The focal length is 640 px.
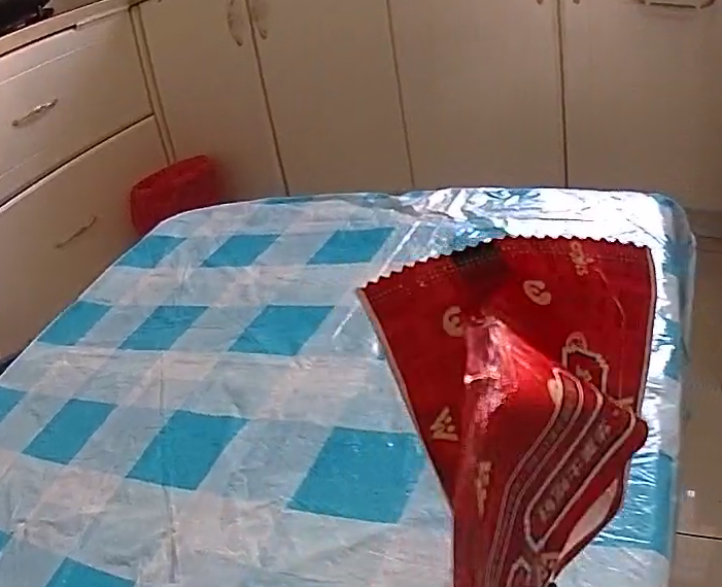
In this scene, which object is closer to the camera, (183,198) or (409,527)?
(409,527)

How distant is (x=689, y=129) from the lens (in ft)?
3.77

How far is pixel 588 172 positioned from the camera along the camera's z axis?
4.301 ft

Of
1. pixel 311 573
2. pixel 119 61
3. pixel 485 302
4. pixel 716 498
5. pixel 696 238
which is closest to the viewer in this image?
pixel 485 302

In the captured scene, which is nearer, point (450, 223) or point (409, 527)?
point (409, 527)

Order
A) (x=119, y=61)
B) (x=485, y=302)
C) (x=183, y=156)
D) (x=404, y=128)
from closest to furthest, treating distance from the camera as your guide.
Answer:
(x=485, y=302)
(x=404, y=128)
(x=119, y=61)
(x=183, y=156)

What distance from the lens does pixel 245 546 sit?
0.26 m

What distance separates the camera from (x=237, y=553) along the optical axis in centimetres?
25.5

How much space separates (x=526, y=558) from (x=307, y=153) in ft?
5.20

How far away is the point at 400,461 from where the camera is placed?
282mm

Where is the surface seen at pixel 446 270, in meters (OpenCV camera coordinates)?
(0.018, -0.005, 0.132)

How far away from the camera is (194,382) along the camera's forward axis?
39.0 centimetres

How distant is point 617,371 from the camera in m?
0.12

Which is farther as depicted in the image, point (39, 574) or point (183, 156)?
point (183, 156)

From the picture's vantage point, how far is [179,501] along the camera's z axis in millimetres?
296

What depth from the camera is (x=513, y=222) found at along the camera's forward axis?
47.9 centimetres

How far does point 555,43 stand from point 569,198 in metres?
0.86

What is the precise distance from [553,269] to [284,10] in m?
1.50

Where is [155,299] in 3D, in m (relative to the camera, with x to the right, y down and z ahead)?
(-0.173, -0.003, 0.516)

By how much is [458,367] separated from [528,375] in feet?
0.11

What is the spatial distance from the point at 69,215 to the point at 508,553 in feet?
5.36

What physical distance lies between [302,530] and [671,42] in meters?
1.19

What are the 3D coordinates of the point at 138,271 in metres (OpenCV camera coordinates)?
(-0.209, -0.029, 0.571)
